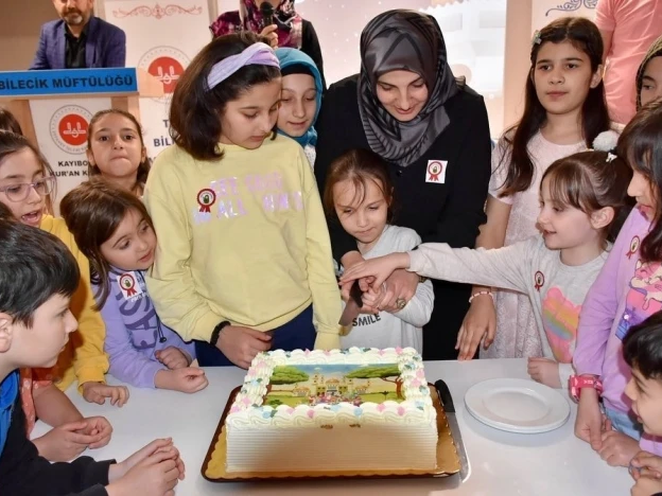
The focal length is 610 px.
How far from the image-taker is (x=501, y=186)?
7.02 feet

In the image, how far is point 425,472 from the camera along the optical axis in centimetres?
122

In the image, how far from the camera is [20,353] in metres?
1.13

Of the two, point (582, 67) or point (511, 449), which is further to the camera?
point (582, 67)

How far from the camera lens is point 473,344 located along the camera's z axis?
75.5 inches

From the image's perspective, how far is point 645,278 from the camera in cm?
135

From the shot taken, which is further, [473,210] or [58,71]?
[58,71]

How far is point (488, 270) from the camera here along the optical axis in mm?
1888

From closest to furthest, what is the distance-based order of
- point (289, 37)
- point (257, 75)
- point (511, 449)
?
point (511, 449) → point (257, 75) → point (289, 37)

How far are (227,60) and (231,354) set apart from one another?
2.73 feet

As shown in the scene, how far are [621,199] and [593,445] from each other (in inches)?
28.0

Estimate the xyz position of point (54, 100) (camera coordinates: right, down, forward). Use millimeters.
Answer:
(-1499, -803, 3353)

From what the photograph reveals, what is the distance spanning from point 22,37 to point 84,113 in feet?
10.6

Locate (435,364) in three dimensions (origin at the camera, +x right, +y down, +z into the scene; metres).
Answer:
(0.30, 0.33, 1.73)

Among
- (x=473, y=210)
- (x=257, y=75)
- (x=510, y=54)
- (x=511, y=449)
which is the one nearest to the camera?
(x=511, y=449)

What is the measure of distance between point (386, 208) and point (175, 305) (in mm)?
742

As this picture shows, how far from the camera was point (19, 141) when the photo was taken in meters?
1.72

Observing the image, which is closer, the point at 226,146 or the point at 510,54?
the point at 226,146

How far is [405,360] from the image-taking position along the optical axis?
5.00 feet

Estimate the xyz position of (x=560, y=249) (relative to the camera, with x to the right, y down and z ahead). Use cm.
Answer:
(68, 0, 180)

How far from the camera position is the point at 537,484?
47.5 inches

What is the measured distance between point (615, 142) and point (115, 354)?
1569mm

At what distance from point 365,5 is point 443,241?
3656 millimetres
